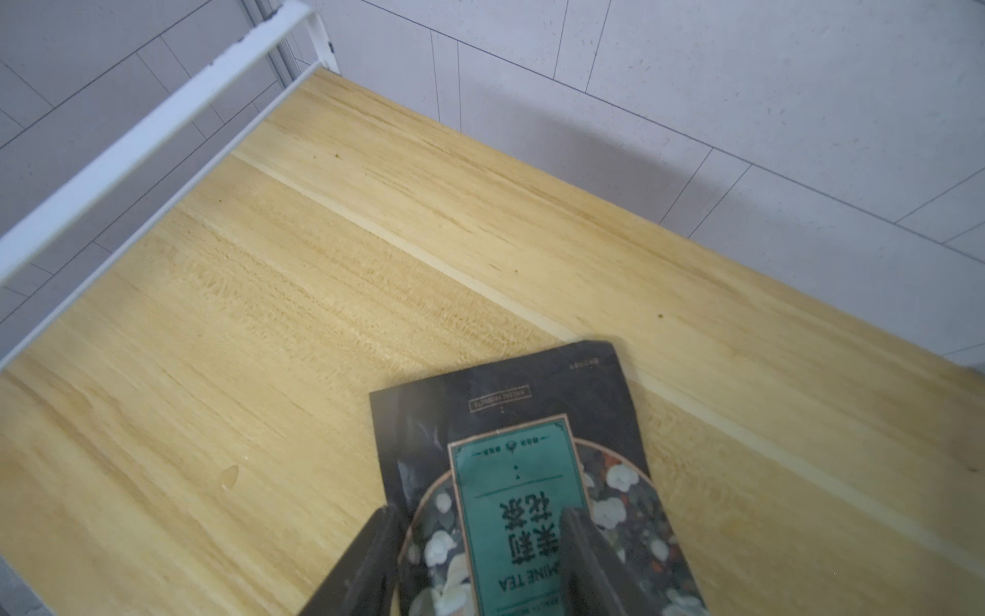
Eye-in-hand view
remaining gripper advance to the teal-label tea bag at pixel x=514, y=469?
0.3 in

